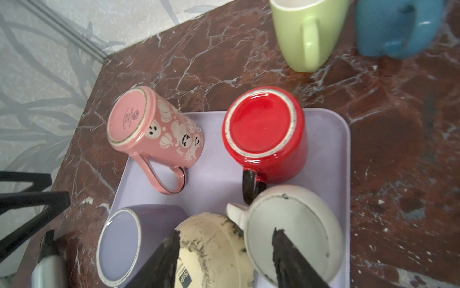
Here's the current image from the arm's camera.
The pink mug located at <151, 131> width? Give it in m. 0.081 m.
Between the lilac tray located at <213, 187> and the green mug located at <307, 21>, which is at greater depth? The lilac tray.
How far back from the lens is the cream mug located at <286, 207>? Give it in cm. 10.9 cm.
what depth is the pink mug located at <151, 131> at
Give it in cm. 18.8 cm.
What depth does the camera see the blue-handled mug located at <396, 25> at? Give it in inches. 6.4 in.
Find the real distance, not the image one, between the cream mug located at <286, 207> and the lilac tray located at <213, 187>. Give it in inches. 6.1 in.
